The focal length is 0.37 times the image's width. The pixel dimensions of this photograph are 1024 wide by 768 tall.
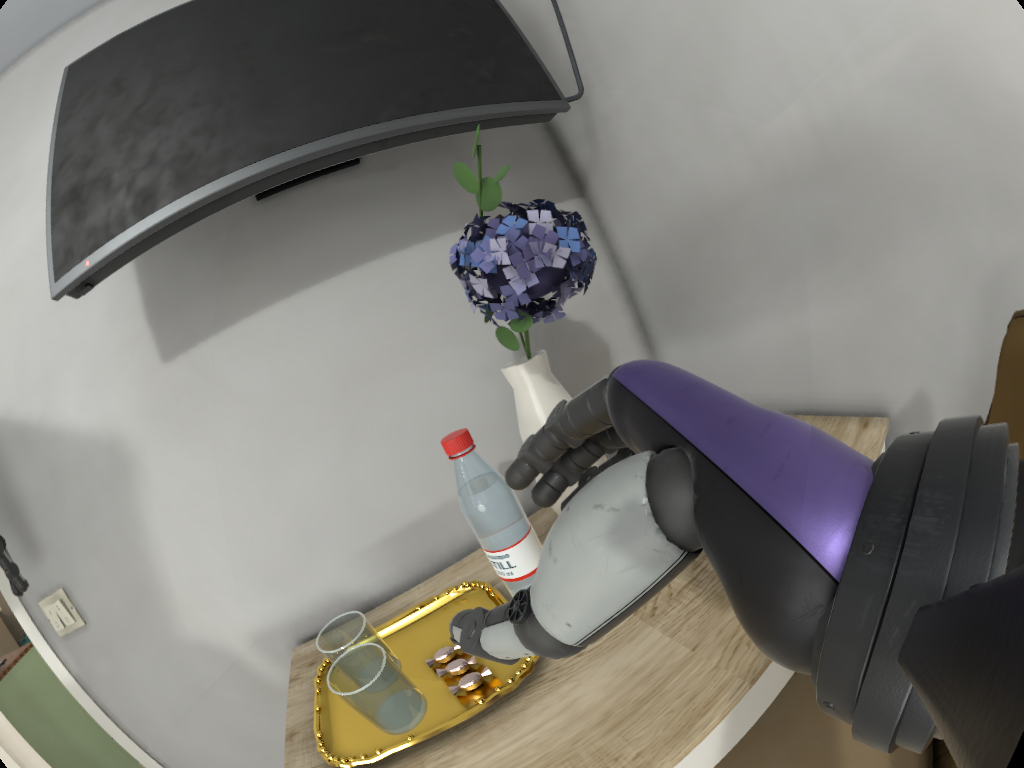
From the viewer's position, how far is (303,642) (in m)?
0.464

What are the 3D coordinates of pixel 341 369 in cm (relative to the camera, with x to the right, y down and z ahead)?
(-24.7, -2.1, 51.7)

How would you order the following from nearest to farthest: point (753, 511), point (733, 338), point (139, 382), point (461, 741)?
1. point (753, 511)
2. point (461, 741)
3. point (139, 382)
4. point (733, 338)

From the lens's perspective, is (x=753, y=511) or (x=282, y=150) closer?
(x=753, y=511)

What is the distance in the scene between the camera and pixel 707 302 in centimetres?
58.1

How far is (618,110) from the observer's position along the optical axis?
522 millimetres

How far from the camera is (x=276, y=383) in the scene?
1.564 feet

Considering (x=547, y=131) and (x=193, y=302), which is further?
(x=547, y=131)

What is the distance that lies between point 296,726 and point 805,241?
896 mm

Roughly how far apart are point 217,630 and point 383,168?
821 mm

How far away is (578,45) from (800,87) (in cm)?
40.7

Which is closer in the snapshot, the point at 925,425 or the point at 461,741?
the point at 461,741

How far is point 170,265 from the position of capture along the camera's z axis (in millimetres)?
398

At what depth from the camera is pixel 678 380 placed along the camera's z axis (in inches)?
5.96

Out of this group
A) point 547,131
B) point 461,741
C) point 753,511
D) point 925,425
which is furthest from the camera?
point 547,131

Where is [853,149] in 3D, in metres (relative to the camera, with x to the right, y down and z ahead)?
(0.405, -0.278, 0.261)

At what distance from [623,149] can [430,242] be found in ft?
1.227

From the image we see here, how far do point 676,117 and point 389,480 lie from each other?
0.709 m

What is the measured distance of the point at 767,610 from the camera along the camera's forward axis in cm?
6.8

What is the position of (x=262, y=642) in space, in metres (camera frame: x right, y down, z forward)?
(-0.412, 0.426, 0.433)

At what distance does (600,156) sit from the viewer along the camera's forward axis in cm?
61.3

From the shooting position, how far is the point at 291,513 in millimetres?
478

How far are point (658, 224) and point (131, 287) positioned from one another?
880 millimetres
